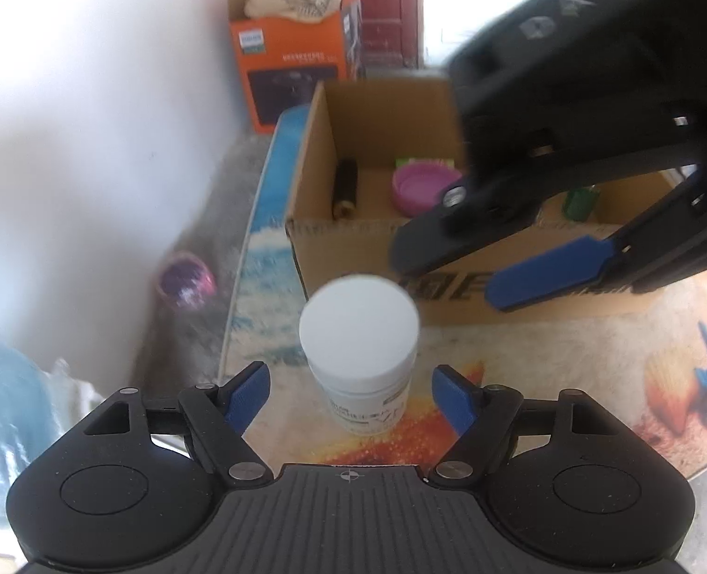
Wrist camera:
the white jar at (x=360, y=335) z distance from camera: 0.167 metres
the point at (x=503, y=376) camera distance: 0.251 metres
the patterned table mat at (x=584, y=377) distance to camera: 0.240 metres
